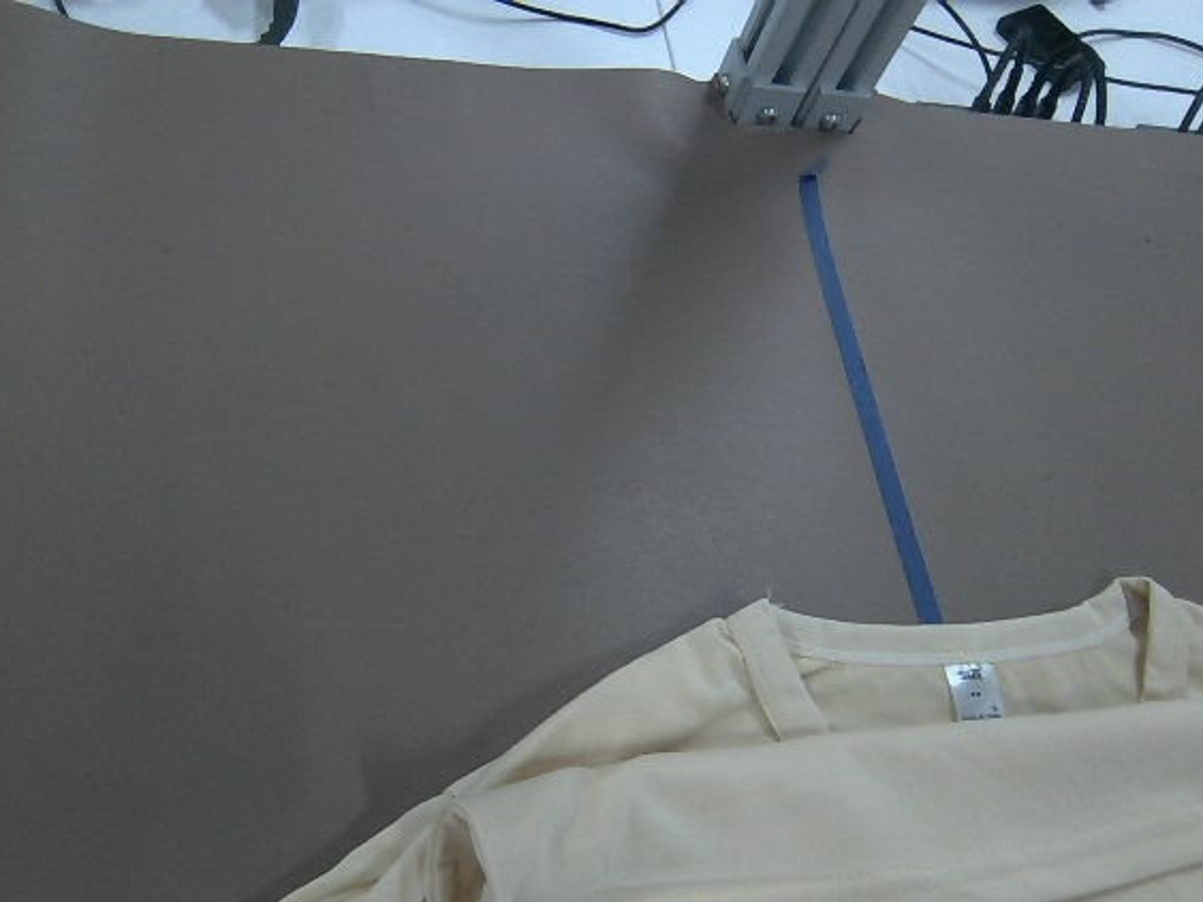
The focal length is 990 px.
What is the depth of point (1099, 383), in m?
0.443
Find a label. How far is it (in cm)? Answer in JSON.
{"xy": [977, 693], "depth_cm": 35.8}
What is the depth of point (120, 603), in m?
0.315
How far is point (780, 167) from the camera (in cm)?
46.4
